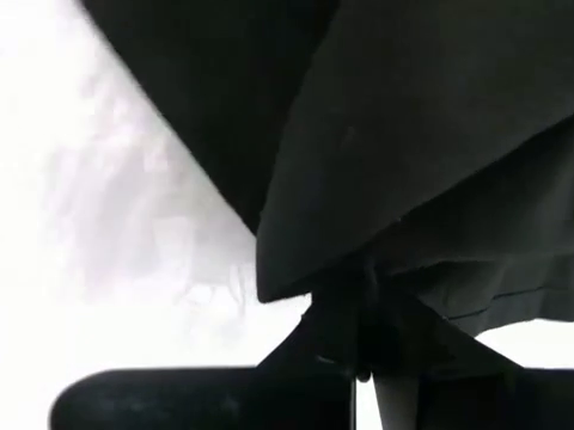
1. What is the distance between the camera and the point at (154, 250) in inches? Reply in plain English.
I'd say 5in.
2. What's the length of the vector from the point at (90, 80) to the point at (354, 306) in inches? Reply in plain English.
About 3in.
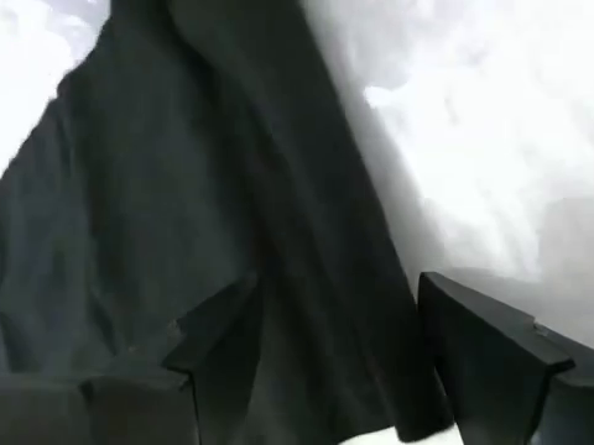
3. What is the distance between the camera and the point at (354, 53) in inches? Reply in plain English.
I'd say 6in.
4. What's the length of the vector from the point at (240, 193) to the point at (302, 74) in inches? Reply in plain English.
About 2in.
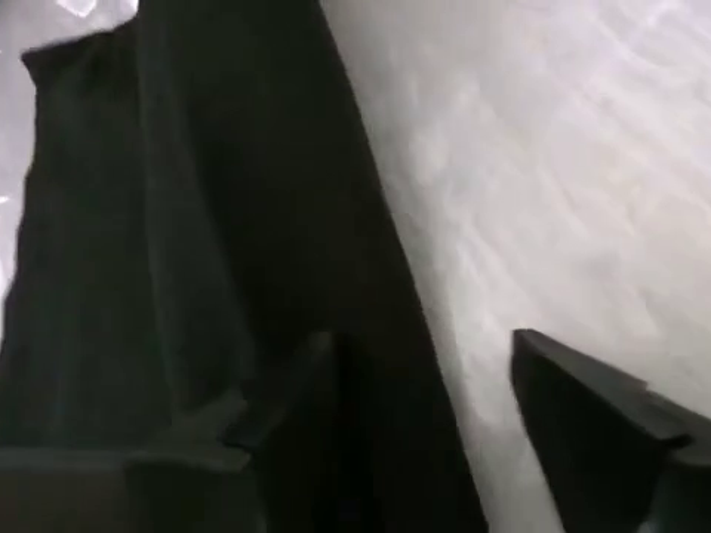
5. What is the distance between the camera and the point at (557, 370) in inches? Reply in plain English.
I'd say 3in.
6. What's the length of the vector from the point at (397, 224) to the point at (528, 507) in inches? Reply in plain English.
About 3in.
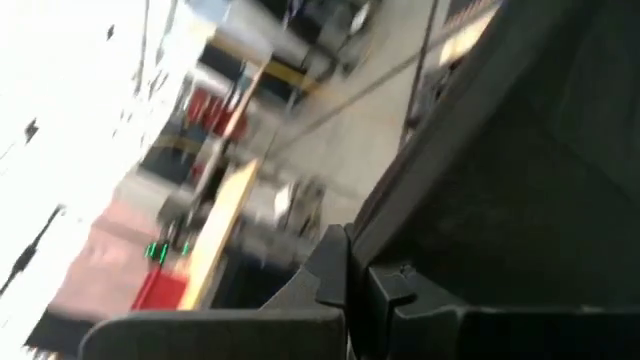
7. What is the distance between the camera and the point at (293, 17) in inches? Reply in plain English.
I'd say 165in.
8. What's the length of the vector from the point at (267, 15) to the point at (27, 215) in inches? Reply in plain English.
About 144in.
